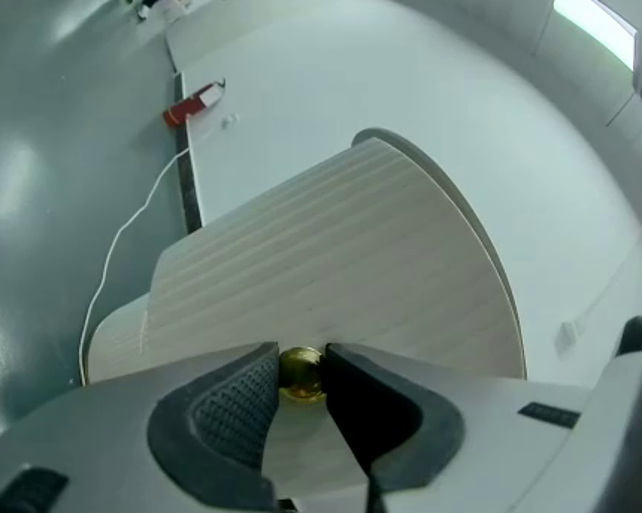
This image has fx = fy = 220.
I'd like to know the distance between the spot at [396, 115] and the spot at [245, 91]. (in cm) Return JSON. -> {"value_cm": 95.0}
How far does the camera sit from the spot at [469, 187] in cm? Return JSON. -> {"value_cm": 81.9}
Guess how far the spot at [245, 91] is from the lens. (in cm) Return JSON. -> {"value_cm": 116.5}
